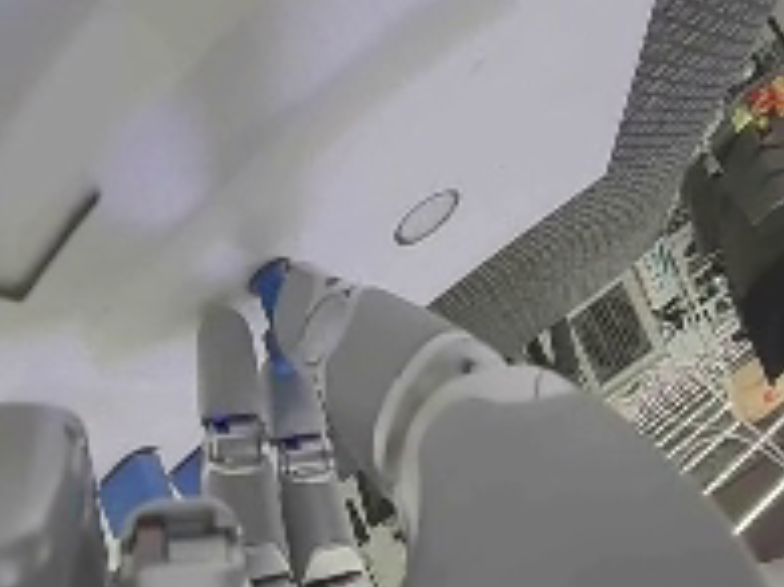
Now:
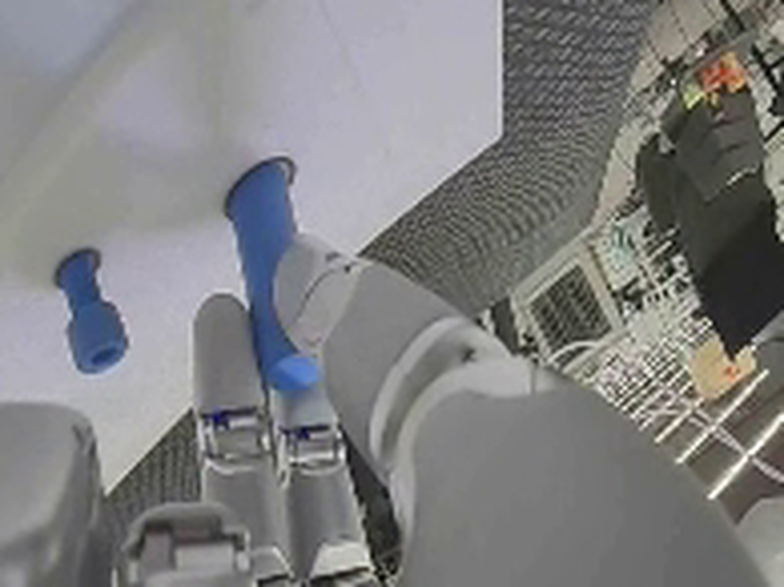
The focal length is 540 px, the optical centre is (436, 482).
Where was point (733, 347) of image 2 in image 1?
[773, 371]
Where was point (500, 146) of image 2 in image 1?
[605, 176]
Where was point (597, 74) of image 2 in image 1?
[693, 108]
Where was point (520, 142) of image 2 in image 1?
[615, 171]
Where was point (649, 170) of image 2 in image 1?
[695, 191]
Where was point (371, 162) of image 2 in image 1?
[507, 181]
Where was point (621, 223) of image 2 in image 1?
[663, 242]
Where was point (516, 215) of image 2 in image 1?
[598, 235]
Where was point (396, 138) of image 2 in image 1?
[532, 160]
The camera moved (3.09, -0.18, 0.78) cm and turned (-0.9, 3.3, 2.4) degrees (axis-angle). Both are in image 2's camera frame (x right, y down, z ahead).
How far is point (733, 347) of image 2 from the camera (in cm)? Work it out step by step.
Match in image 1: (773, 371)
Lens distortion: too large to triangulate
Depth by eye ≈ 260.0 cm
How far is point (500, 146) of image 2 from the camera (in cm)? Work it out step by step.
Match in image 1: (605, 176)
Lens distortion: too large to triangulate
Depth by eye ≈ 23.3 cm
